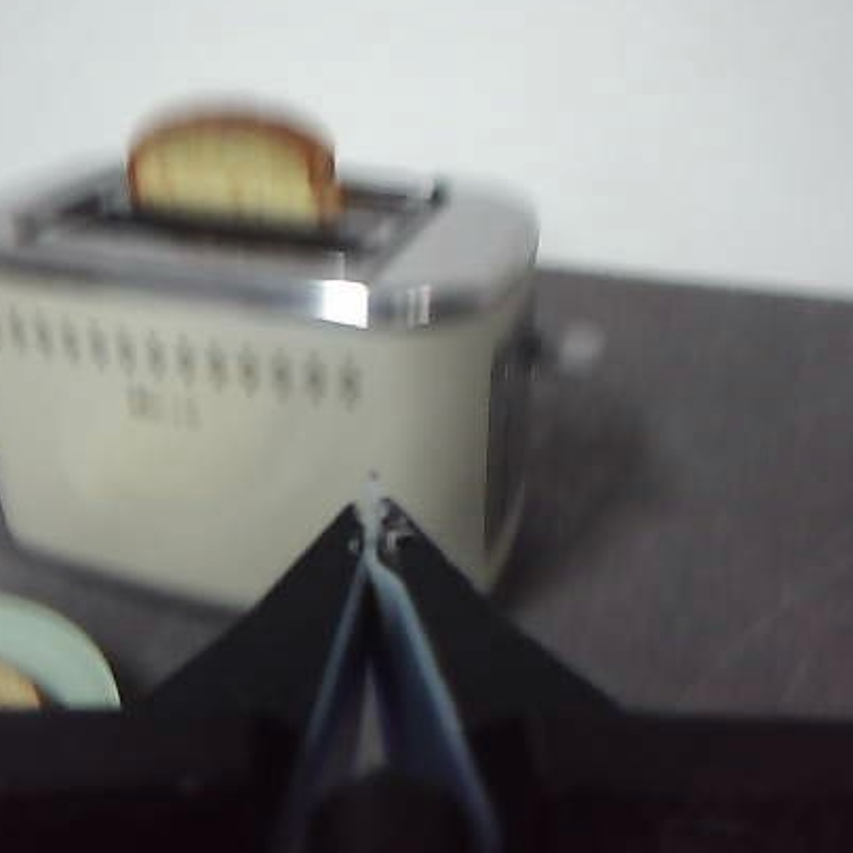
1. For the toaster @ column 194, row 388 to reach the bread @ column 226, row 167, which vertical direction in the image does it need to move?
up
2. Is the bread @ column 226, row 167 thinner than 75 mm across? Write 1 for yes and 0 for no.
1
